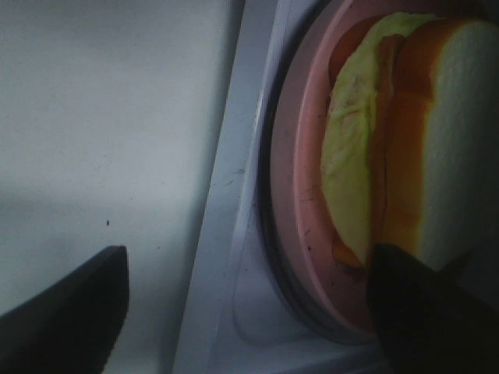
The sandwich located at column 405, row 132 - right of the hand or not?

Yes.

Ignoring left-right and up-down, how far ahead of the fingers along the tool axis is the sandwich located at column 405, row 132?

0.081 meters forward.

